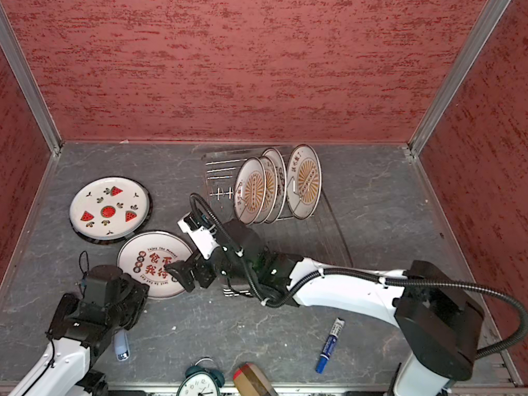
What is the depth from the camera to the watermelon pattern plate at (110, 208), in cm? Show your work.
Physical size: about 22.1 cm
Opposite edges: (69, 208), (150, 208)
Size in the image = 150 - 69 = 81 px
Focal length: about 380 px
Distance = focal length * physical size / size in the image = 380 * 22.1 / 81 = 103.7 cm
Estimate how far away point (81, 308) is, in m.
0.670
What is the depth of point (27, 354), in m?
0.825
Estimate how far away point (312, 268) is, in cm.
60.1
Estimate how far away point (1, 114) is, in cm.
97.9
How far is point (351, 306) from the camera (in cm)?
55.0
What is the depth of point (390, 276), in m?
0.509
